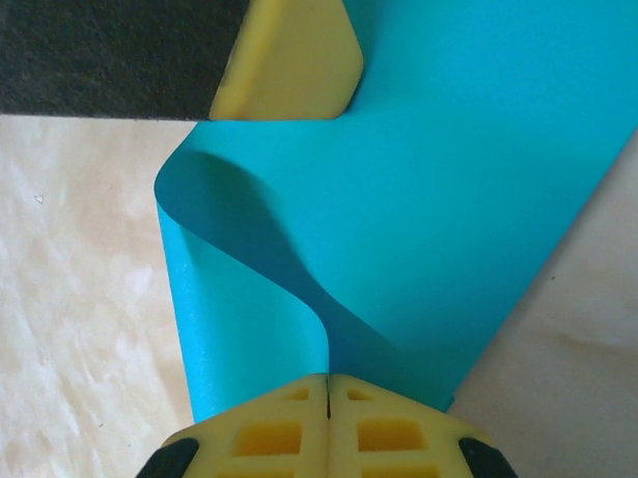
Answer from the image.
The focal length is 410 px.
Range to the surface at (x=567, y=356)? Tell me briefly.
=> Estimated at 3.0 inches.
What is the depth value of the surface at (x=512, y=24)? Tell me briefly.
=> 3.1 inches.
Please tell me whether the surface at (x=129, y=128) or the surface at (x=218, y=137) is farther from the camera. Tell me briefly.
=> It would be the surface at (x=129, y=128).
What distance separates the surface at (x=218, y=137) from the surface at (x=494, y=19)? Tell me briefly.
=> Close to 2.9 inches.
